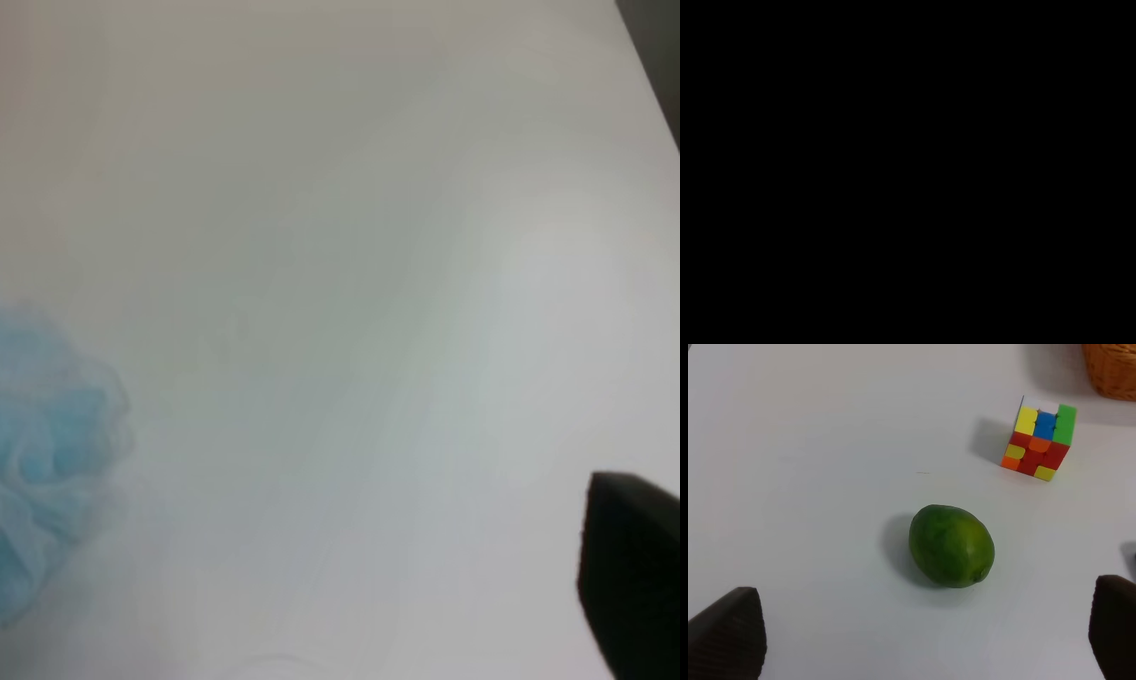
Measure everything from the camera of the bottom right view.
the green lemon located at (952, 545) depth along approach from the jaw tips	0.145 metres
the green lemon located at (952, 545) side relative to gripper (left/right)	Right
